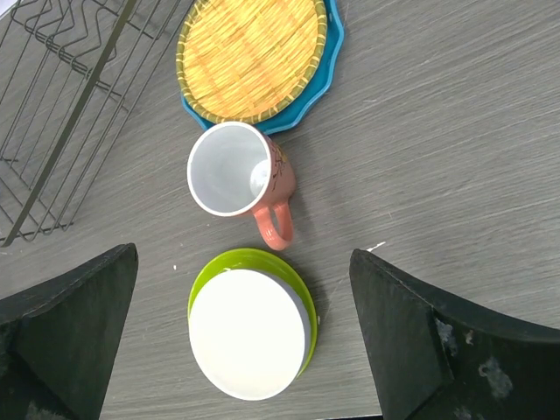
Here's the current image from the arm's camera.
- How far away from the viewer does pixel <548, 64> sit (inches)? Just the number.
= 13.0
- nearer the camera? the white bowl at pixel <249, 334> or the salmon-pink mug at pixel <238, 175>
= white bowl
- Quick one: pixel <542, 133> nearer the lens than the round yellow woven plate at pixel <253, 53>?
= yes
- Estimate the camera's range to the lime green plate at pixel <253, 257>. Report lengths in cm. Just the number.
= 40.2
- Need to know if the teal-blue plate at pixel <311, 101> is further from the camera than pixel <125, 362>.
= no
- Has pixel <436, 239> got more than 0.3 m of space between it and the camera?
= yes
